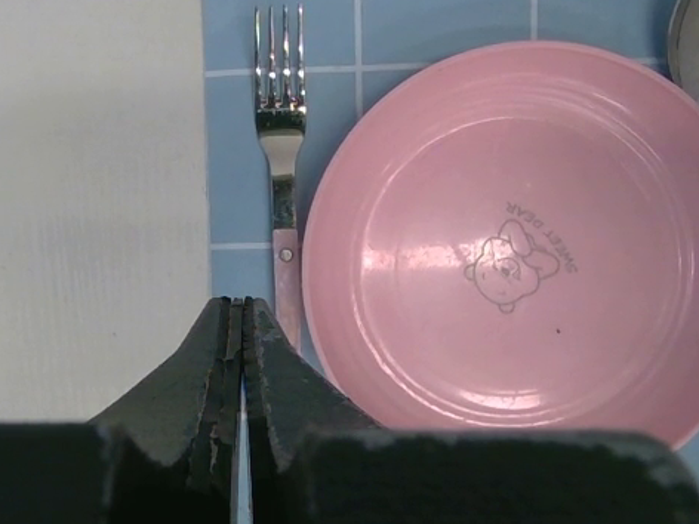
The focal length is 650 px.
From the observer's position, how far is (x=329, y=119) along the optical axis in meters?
0.306

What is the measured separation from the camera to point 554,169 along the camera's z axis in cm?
31.2

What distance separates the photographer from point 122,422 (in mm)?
74

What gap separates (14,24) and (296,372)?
0.903ft

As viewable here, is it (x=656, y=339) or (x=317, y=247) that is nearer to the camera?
(x=317, y=247)

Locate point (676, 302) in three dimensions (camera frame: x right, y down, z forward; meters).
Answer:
(0.152, 0.017, 0.320)

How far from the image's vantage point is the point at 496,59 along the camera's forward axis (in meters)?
0.288

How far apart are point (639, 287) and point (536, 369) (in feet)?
0.198

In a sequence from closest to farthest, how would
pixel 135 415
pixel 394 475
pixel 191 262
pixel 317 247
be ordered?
pixel 394 475, pixel 135 415, pixel 317 247, pixel 191 262

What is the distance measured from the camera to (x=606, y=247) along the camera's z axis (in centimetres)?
31.7

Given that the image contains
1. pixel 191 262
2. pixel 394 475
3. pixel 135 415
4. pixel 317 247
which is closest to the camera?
pixel 394 475

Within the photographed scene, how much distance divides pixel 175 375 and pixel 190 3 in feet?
0.827

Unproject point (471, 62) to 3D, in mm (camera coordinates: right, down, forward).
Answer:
(55, -90, 286)

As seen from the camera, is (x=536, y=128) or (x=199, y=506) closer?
(x=199, y=506)

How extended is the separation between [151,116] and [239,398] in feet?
0.776

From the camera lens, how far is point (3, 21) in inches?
11.21

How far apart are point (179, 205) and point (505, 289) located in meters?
0.158

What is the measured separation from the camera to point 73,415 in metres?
0.300

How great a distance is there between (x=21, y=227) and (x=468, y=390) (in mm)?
226

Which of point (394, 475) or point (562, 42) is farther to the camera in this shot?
point (562, 42)

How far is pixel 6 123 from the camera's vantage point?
0.947 ft

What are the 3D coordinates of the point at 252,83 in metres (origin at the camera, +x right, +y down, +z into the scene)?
(-0.044, -0.088, 0.301)

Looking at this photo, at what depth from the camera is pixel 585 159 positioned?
1.028 ft
